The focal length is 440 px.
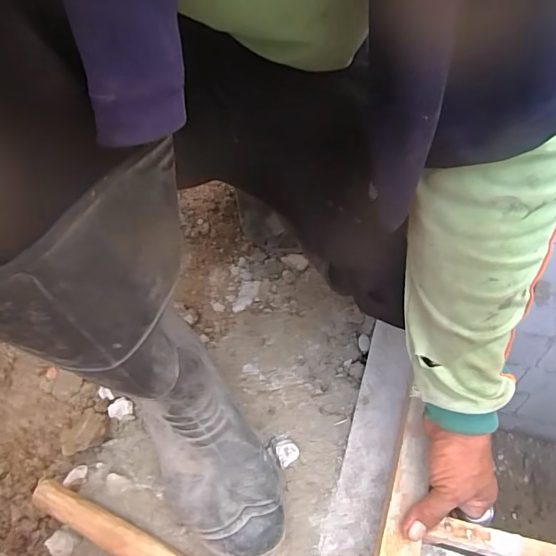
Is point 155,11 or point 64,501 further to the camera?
point 64,501

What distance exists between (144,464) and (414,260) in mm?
366

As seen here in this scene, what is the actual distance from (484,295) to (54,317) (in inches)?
10.52

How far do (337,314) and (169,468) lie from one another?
0.978 feet

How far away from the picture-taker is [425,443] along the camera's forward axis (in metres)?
0.404

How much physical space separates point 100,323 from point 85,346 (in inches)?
0.63

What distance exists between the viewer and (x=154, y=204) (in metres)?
0.264

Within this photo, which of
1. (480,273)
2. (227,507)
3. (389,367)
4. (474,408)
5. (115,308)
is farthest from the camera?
(389,367)

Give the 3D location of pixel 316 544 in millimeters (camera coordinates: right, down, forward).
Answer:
(40, 278, 418)

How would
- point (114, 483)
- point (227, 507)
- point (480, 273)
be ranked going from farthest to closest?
point (114, 483), point (227, 507), point (480, 273)

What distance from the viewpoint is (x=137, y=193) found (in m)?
0.248

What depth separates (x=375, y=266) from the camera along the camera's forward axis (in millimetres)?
394

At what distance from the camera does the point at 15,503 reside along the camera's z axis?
0.466 m

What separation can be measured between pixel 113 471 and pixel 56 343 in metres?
0.300

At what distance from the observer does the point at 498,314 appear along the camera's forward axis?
0.304 metres

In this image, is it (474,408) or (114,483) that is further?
(114,483)

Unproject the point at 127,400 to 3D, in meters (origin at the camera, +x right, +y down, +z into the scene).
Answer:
(-0.179, 0.151, 0.535)

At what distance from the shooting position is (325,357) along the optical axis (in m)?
0.580

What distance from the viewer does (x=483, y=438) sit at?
346mm

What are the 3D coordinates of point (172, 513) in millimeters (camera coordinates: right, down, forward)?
(-109, 248, 442)

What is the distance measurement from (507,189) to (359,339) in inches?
14.16

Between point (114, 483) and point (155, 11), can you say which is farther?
point (114, 483)

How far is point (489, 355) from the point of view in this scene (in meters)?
0.320
